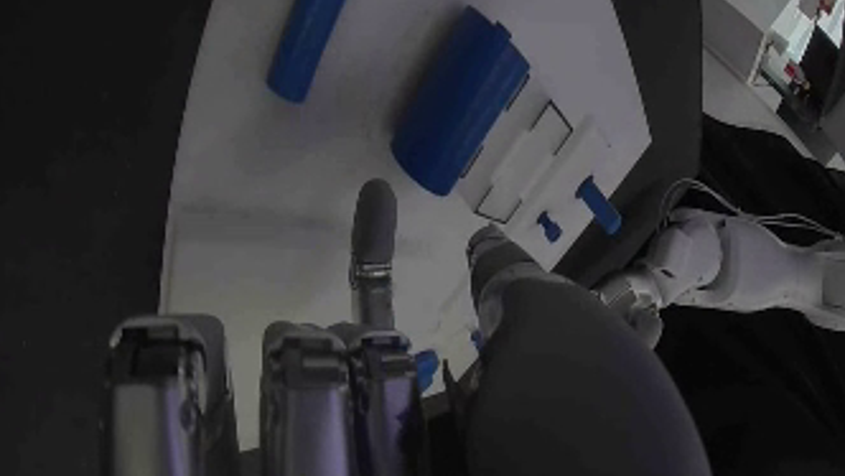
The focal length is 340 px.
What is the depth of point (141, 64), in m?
0.075
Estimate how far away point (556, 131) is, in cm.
18.5
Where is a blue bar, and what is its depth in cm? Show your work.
Pixel: (477, 72)
Endpoints: (409, 174), (506, 28)
Span in pixels = √((506 − 409)² + (174 − 28)²) = 175 px
True span ≈ 6.0 cm
Distance = focal length × true span / span in pixels = 340 × 6.0 / 175 = 11.7 cm
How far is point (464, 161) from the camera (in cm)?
14.1
